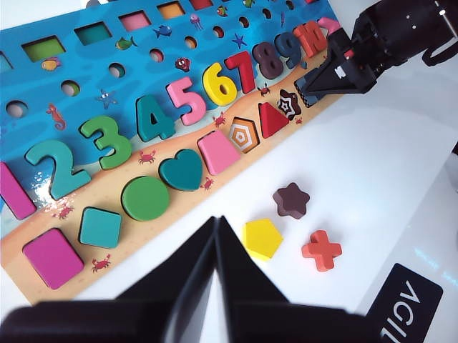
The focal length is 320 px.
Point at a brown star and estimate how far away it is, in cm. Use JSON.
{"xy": [291, 200], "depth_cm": 30.3}
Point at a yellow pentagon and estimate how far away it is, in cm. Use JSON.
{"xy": [261, 239], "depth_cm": 27.5}
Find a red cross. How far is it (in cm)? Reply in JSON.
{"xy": [323, 250], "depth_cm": 30.2}
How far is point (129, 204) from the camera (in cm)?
23.4
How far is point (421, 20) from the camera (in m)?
0.24
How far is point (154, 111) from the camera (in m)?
0.26
